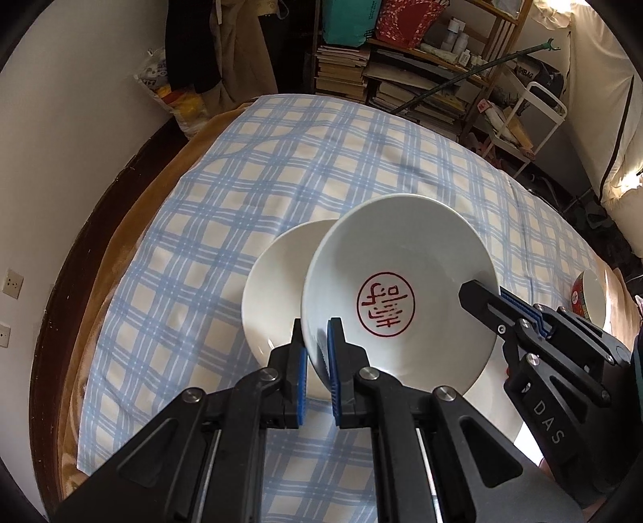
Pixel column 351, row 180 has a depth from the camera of 29.9 centimeters.
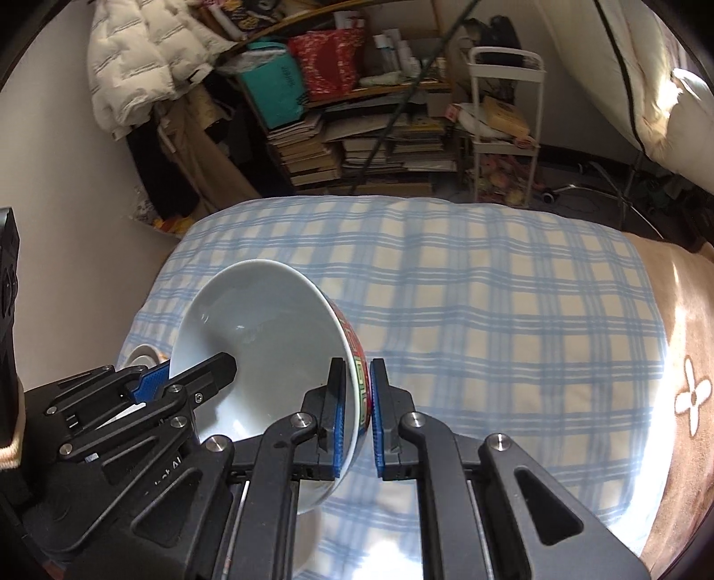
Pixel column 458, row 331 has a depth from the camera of 24.9 centimeters.
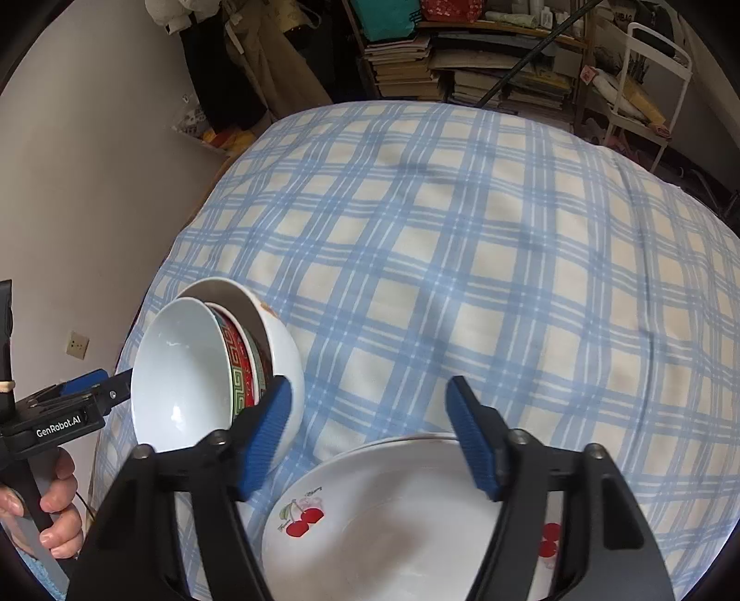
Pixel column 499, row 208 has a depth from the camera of 19.6 centimeters.
